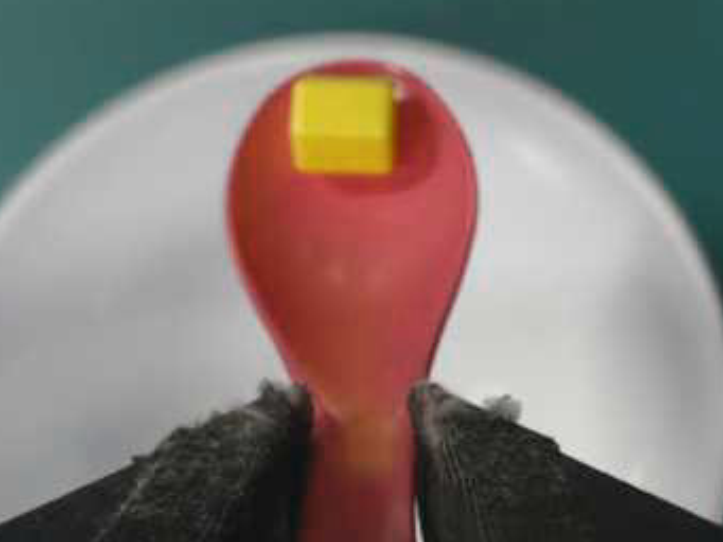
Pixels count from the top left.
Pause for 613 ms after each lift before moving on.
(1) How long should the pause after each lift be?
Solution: The pause should be 613 ms.
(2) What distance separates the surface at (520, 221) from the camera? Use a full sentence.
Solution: In camera coordinates, the surface at (520, 221) has a depth of 29.8 cm.
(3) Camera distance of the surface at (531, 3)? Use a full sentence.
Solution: The estimated depth of the surface at (531, 3) from the camera is 36.7 cm.
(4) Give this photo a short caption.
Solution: Gripper holding a red spoon with a yellow block
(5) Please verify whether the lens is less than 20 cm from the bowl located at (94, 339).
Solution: No.
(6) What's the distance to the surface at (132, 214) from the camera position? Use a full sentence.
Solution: The surface at (132, 214) has a depth from the camera of 29.7 cm.
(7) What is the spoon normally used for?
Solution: It is normally used for scooping, stirring or eating food.
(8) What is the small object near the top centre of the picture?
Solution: It is a small yellow block.
